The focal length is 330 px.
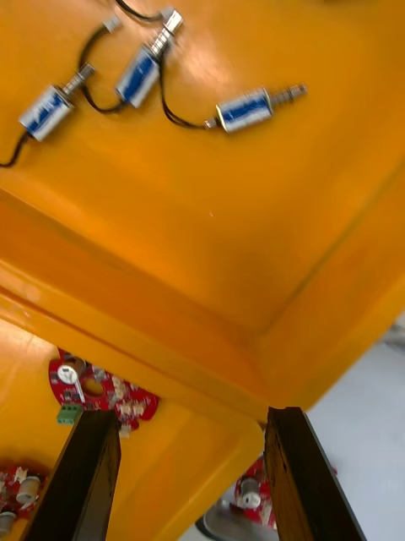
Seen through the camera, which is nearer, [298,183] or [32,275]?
[32,275]

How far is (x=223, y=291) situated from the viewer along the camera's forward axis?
245 millimetres

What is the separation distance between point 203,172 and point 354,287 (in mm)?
117

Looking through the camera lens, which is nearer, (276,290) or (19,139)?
(19,139)

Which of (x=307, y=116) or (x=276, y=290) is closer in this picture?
(x=307, y=116)

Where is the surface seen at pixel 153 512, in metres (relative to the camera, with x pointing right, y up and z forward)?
(-0.033, -0.200, 0.262)

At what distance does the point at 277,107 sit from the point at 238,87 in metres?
0.027

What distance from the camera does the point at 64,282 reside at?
0.593 ft

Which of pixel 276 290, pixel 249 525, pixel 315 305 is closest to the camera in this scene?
pixel 315 305

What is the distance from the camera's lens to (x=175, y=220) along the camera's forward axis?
22.6 cm

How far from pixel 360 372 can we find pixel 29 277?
0.257 m

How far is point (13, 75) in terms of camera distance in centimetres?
19.5

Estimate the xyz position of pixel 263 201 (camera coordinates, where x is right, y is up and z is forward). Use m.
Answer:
(0.046, 0.041, 0.223)

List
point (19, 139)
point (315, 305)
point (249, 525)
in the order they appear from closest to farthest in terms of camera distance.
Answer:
point (19, 139), point (315, 305), point (249, 525)

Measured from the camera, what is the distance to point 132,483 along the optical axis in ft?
1.026

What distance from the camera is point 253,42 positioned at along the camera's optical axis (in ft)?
0.625

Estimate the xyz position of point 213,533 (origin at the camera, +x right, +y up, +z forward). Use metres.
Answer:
(0.018, -0.248, 0.300)

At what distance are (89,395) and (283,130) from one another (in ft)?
0.807

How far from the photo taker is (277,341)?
0.237 meters

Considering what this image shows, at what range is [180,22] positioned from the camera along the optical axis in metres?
0.186

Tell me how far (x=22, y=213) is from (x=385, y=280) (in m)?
0.223

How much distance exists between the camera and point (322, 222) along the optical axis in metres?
0.228
